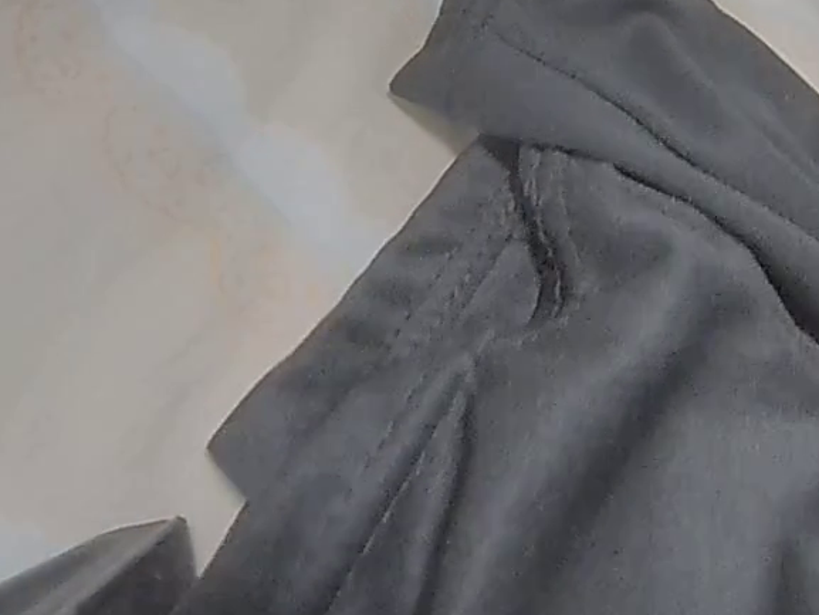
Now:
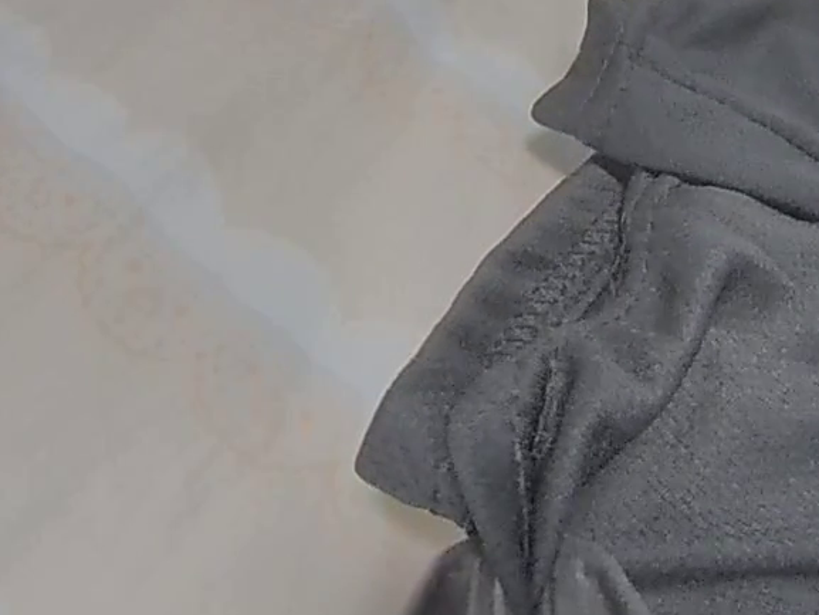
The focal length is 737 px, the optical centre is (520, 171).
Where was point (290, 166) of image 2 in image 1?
out of view
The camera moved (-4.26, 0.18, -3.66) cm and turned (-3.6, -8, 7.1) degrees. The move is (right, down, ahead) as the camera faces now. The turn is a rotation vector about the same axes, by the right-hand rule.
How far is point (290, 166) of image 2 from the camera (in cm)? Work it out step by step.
Match in image 1: out of view, so can't triangulate
Depth: about 14.5 cm
